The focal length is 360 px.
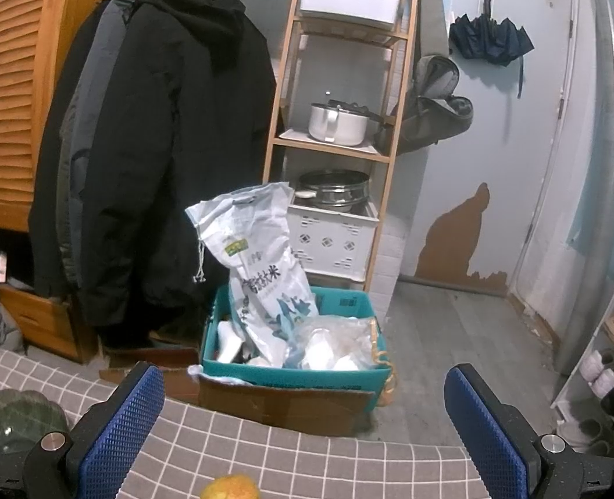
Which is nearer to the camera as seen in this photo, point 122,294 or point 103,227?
point 103,227

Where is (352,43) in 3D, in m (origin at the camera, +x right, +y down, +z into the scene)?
(0.137, -0.632, 0.963)

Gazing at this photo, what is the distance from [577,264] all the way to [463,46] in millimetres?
1120

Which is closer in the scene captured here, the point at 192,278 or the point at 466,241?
the point at 192,278

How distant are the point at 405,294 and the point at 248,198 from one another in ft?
4.00

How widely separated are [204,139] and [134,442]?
2.192 ft

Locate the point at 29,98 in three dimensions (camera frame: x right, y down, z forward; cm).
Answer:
(-65.8, -37.2, 60.8)

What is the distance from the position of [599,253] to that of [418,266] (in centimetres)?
91.2

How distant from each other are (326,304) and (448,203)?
1.07m

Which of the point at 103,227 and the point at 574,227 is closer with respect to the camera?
the point at 103,227

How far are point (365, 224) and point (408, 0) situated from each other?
0.59m

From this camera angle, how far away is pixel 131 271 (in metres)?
0.70

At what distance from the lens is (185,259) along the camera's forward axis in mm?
706

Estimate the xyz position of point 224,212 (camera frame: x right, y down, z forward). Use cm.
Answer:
(-14.8, -6.7, 63.4)

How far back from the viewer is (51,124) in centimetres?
60.0

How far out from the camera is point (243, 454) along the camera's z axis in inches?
16.15

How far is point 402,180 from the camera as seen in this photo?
112.7cm

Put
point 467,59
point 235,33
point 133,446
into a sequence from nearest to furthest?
point 133,446, point 235,33, point 467,59

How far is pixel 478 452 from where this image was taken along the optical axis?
0.250 ft

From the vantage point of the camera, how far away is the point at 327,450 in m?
0.42

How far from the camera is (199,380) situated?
2.010ft

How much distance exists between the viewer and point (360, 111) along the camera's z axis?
32.96 inches

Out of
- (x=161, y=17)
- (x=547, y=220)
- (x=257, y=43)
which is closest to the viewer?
(x=161, y=17)
